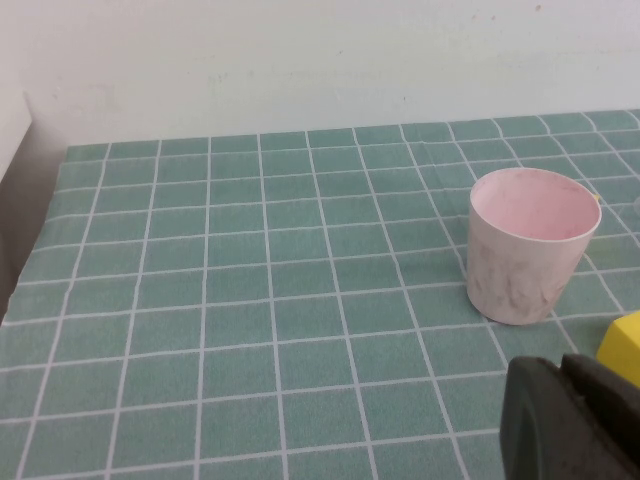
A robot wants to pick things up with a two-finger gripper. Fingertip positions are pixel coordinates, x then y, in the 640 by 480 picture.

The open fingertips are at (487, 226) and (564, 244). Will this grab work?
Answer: No

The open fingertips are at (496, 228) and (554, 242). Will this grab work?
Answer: No

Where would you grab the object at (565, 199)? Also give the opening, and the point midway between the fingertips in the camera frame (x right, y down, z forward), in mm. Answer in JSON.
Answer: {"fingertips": [[457, 220], [597, 252]], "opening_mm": 90, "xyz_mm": [135, -8, 406]}

